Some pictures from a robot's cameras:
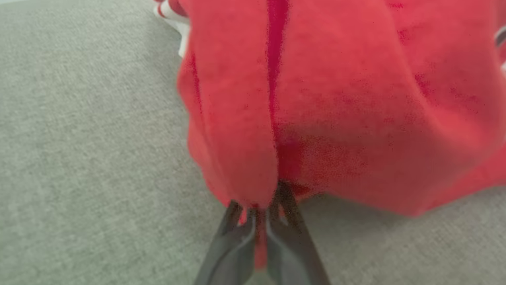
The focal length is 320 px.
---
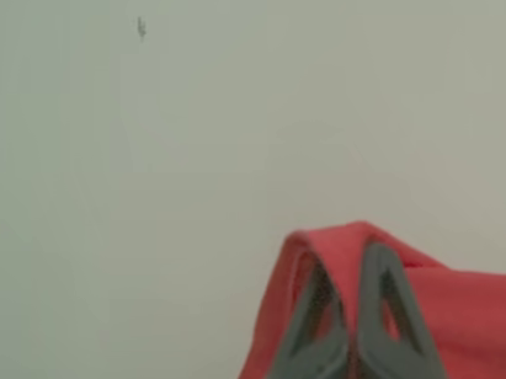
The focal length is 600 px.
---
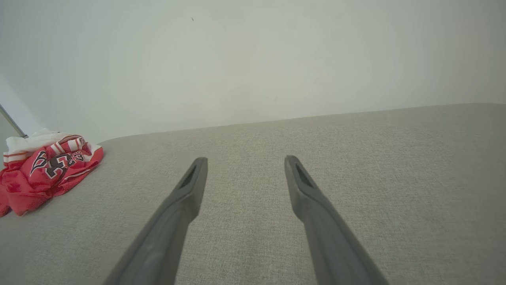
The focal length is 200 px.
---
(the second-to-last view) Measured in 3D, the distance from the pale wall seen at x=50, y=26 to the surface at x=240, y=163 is 11.8 cm.
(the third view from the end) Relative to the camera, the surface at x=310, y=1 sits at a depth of 7.1 cm.
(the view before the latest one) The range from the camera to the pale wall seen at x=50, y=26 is 31.8 cm.
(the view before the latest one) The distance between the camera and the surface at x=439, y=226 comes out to 39.7 cm.
